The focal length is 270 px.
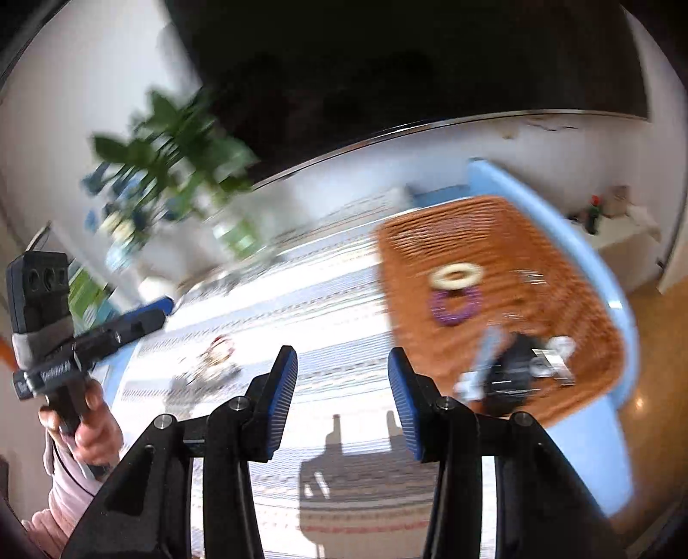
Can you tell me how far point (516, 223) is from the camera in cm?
27.1

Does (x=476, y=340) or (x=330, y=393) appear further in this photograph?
(x=330, y=393)

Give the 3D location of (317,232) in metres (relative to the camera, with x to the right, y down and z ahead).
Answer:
(-0.055, -0.111, 0.537)

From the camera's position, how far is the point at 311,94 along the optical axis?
0.29m

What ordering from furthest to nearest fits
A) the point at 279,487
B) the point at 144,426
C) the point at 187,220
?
the point at 187,220, the point at 144,426, the point at 279,487

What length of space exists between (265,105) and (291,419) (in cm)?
41.0

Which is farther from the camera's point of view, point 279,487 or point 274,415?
point 279,487

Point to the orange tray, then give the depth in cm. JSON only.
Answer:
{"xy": [495, 227], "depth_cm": 31.8}

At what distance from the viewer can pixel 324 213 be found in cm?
53.7

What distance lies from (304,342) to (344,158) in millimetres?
338

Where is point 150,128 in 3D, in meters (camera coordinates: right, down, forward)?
(-0.304, -0.247, 0.275)

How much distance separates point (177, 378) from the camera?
385mm

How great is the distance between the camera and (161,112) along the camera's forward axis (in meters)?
0.26

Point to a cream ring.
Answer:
(457,274)

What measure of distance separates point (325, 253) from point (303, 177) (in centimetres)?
15.9

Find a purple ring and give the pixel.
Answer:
(455, 305)

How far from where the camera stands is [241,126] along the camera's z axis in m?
0.32

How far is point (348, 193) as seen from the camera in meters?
0.51

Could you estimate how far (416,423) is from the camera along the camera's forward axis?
0.232 ft

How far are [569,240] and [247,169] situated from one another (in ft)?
1.44
